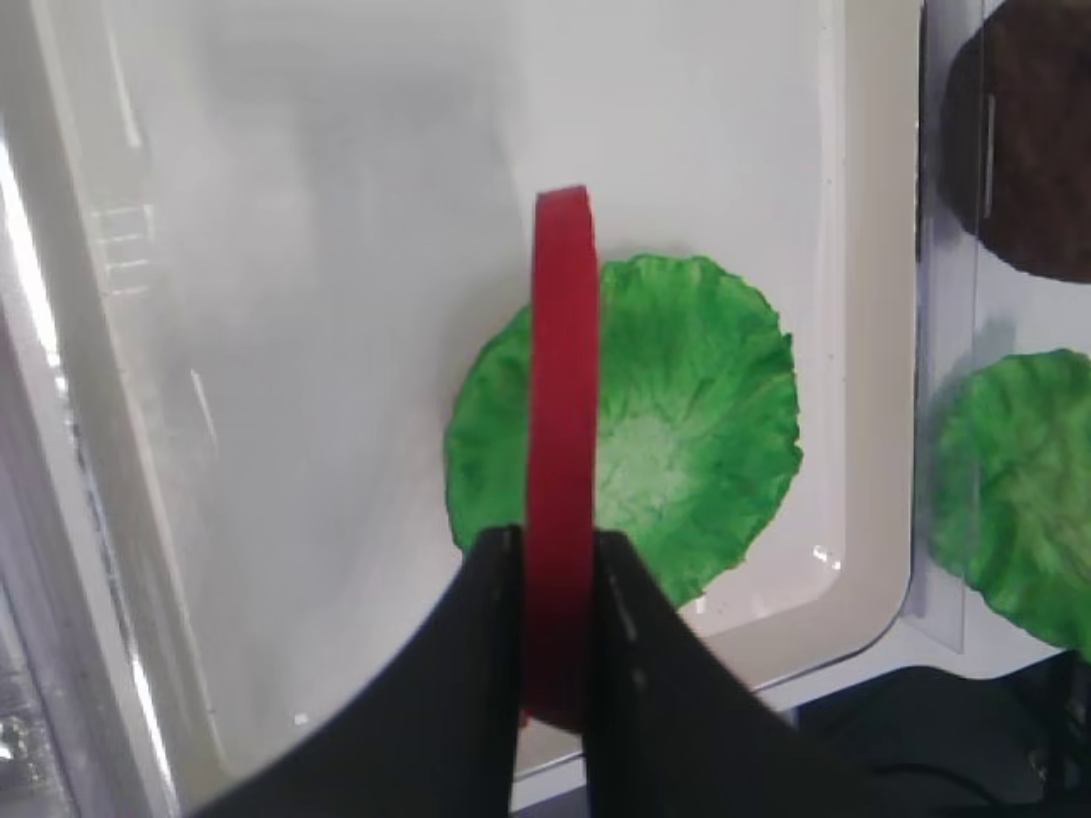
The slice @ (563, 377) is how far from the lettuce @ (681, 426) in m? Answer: They're about 0.167 m apart.
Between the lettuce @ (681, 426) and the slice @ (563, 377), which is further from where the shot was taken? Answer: The lettuce lies farther out.
